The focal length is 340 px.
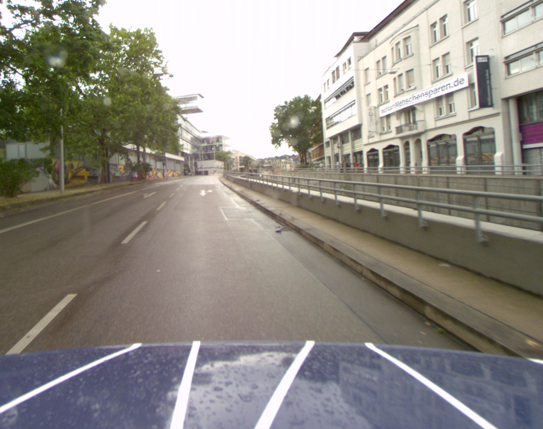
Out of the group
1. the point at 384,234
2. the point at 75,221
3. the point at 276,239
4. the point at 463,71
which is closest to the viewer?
the point at 384,234

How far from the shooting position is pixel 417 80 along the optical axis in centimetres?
3601

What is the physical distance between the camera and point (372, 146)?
4676 centimetres

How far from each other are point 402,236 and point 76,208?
1367cm

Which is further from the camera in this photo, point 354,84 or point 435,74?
point 354,84

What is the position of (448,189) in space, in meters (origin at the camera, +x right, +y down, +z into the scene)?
(7.62, -1.25, 17.33)

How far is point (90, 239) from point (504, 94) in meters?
30.8

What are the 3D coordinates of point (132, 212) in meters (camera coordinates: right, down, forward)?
(-5.69, -0.03, 12.86)

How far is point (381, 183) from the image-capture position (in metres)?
22.7

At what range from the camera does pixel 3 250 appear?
6732 mm

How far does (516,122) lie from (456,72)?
6872 mm

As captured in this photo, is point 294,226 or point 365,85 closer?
point 294,226

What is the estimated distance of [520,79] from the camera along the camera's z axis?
26817mm

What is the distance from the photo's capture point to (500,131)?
28930 millimetres

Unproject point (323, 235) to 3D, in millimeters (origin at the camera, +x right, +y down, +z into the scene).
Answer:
(1003, 416, 7777)

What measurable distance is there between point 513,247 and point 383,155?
42303 millimetres

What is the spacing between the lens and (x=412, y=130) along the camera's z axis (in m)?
38.8

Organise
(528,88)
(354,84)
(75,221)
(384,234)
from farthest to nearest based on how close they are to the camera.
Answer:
(354,84), (528,88), (75,221), (384,234)

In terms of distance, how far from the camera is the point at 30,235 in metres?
8.38

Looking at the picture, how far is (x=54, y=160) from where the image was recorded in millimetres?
28897

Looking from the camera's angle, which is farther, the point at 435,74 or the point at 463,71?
the point at 435,74

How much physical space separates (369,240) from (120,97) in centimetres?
2085

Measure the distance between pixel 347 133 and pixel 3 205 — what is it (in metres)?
52.9
